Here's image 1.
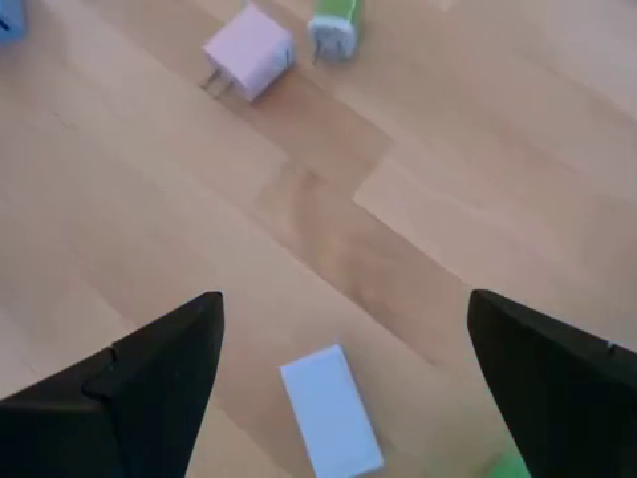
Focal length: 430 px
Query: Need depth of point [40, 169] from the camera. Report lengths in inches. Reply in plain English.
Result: It's roughly 11.1 inches from the lens.
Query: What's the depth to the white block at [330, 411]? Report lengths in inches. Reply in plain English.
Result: Approximately 8.7 inches.
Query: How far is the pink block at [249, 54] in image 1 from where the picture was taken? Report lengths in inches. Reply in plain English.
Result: Looks like 10.2 inches.
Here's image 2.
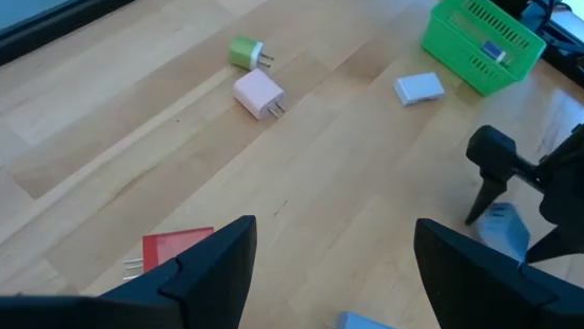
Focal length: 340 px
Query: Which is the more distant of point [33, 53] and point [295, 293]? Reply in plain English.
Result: My answer is point [33, 53].
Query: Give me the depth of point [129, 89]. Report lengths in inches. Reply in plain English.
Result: That's 15.0 inches.
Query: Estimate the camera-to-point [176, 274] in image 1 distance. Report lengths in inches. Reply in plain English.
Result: The depth is 10.2 inches.
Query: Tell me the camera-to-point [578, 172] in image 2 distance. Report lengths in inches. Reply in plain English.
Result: 11.2 inches, roughly.
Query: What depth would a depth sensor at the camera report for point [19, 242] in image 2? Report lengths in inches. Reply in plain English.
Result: Point [19, 242] in image 2 sits about 11.7 inches away.
